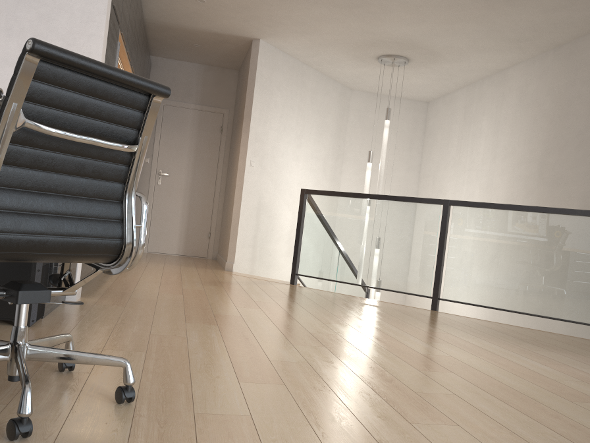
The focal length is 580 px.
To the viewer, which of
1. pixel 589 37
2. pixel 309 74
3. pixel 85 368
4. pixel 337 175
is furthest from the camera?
pixel 337 175

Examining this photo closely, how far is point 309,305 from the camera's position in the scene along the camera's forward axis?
460cm

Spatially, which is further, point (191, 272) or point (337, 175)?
point (337, 175)

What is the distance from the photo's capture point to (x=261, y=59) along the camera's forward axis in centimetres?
682

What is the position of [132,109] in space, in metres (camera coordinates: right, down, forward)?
(-0.49, -0.34, 1.75)

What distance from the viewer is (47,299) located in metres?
1.75

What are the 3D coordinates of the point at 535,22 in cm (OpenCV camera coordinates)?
(219, -181, 534)

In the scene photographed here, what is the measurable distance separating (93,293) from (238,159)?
10.8ft

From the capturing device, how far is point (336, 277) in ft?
19.1

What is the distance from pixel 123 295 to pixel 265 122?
352 centimetres

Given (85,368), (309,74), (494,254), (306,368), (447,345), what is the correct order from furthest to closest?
(309,74), (494,254), (447,345), (306,368), (85,368)

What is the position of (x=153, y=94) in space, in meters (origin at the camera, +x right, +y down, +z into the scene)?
(-0.42, -0.38, 1.75)

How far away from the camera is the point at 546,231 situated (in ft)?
15.6

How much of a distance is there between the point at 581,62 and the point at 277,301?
12.0ft

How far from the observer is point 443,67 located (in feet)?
23.1

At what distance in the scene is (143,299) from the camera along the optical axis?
3.93 metres

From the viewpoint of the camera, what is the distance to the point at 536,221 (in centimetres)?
482

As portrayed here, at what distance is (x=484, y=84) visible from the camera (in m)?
7.26

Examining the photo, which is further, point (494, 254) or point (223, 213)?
point (223, 213)

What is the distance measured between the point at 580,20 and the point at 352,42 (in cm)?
231

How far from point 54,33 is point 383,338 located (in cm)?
269

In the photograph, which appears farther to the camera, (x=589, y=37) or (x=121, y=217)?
(x=589, y=37)

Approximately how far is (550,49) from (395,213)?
2.41 meters
